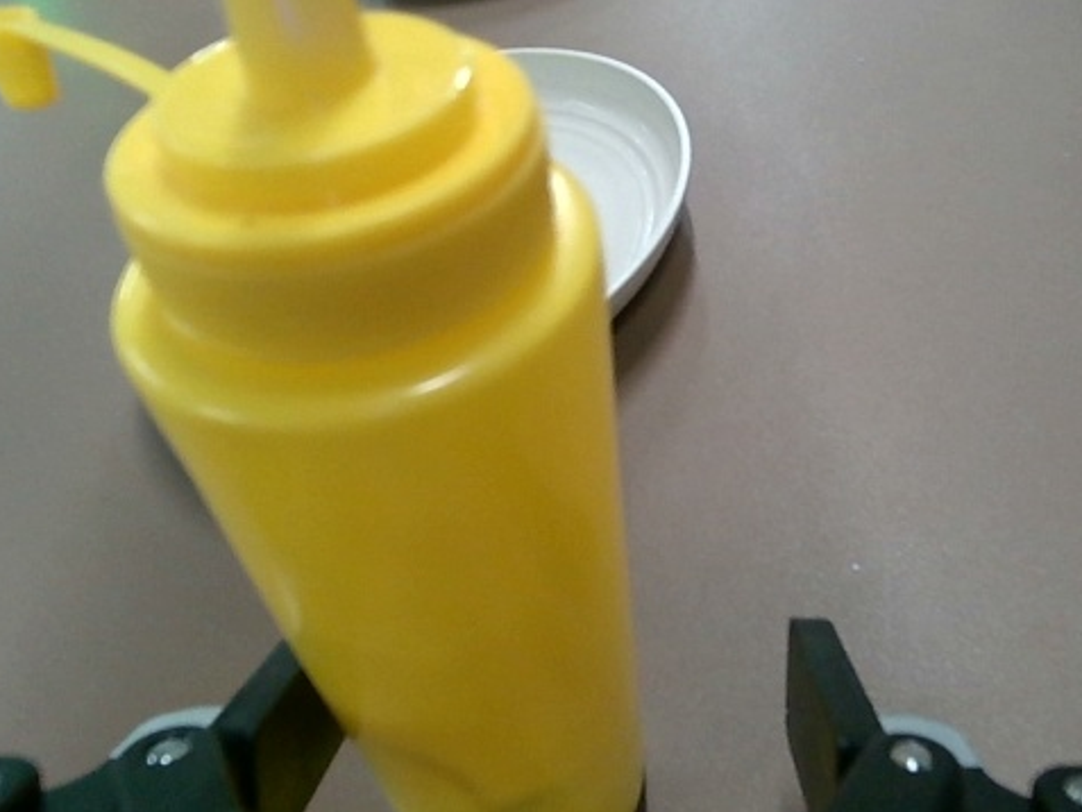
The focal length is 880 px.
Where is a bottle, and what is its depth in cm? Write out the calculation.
Position in the image: (391, 459)
Edge pixels: (174, 449), (588, 200)
Apparent span = √((588 − 174)² + (449 − 200)²) = 483 px
True span ≈ 4.5 cm
Depth = focal length × true span / apparent span = 880 × 4.5 / 483 = 8.2 cm
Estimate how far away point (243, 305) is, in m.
0.07
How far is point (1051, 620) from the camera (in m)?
0.18
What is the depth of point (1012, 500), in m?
0.20
